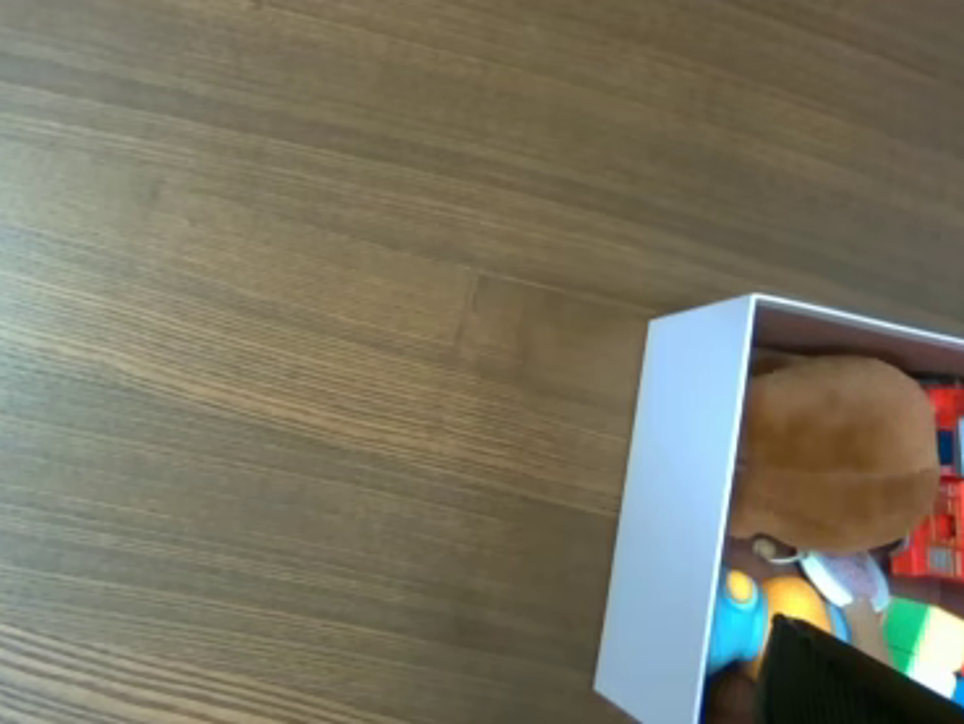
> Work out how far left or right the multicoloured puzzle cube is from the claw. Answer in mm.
right 275
